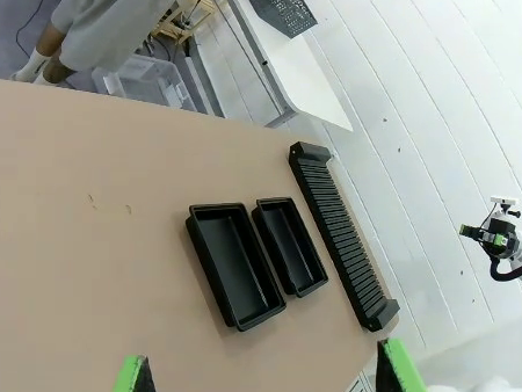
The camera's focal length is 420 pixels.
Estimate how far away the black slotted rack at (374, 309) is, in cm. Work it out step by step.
Actual span ≈ 46.9 cm
Edge pixels: (301, 143), (384, 326)
Span in pixels = √((384 − 301)² + (326 − 143)²) = 201 px
Distance = focal length × actual span ÷ span in pixels = 420 × 46.9 ÷ 201 = 98.0 cm
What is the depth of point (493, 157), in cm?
175.4
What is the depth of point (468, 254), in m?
1.857
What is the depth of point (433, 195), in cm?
191.8
